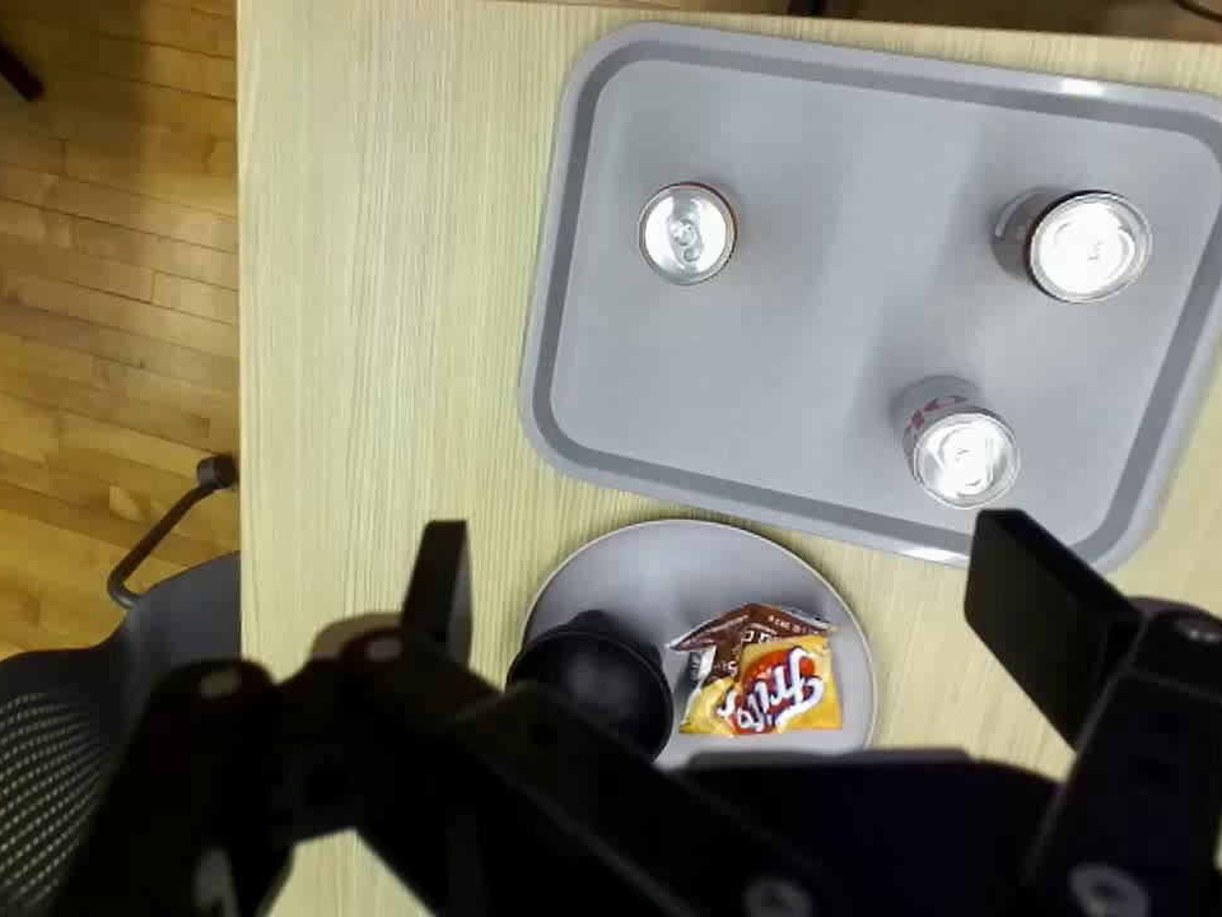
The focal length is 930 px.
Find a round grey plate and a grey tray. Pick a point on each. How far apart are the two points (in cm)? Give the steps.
Round grey plate: at (665, 559), depth ≈ 68.2 cm
Grey tray: at (817, 331), depth ≈ 61.2 cm
Offset in the image plane ≈ 18.3 cm
Depth offset = 68.2 - 61.2 = 7.0 cm
Distance = sqrt(offset in the image plane^2 + depth offset^2) = sqrt(18.3^2 + 7.0^2) = 19.6 cm
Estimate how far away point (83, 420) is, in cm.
165.8
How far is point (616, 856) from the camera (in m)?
0.073
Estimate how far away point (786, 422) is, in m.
0.634
